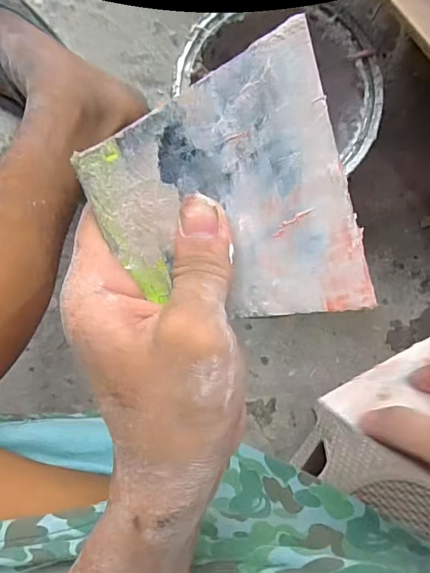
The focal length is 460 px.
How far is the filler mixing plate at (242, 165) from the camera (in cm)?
18.8
